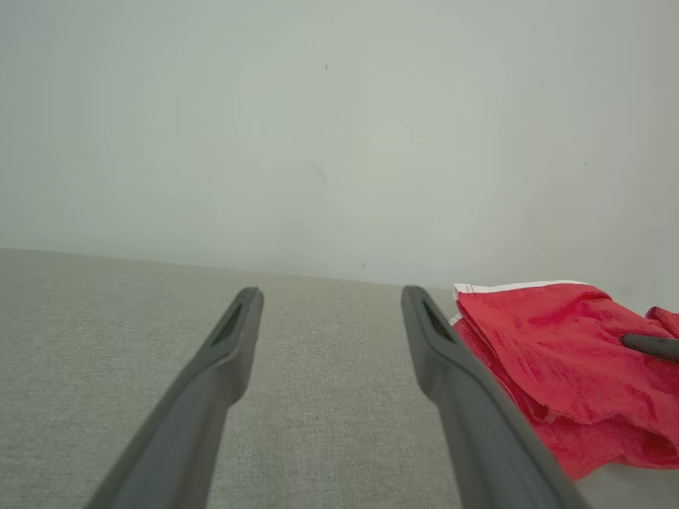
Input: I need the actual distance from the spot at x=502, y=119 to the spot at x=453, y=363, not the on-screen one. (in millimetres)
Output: 703mm.
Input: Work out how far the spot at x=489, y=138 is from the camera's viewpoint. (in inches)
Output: 26.3in.
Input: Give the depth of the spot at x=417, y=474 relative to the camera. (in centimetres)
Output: 20.1cm.
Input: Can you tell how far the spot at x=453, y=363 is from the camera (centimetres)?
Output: 7.6cm.
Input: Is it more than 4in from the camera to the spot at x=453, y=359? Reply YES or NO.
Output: NO.
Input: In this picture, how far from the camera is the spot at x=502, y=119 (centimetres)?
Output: 65.8cm.
